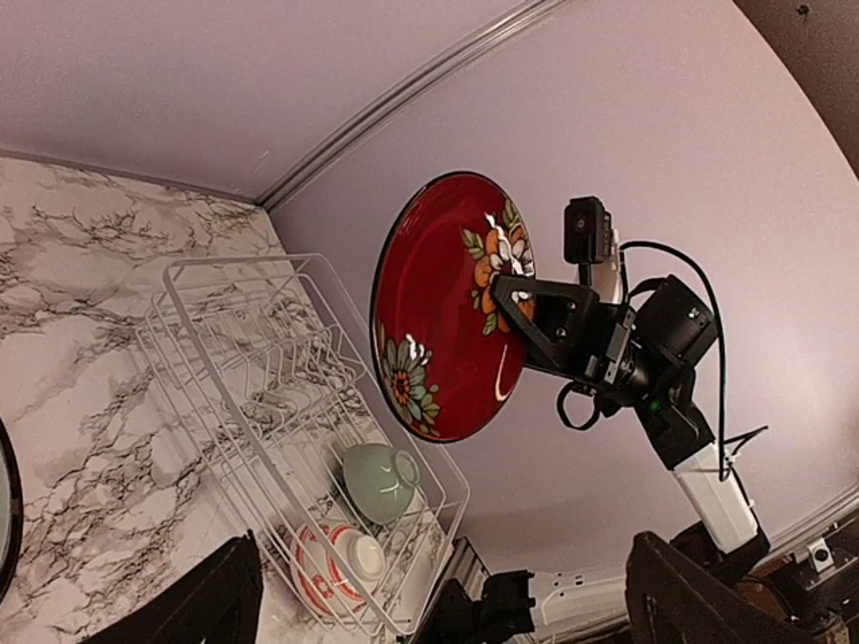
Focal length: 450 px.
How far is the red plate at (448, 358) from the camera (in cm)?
26.6
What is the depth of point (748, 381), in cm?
61.5
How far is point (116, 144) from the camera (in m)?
0.446
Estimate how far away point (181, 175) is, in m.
0.587
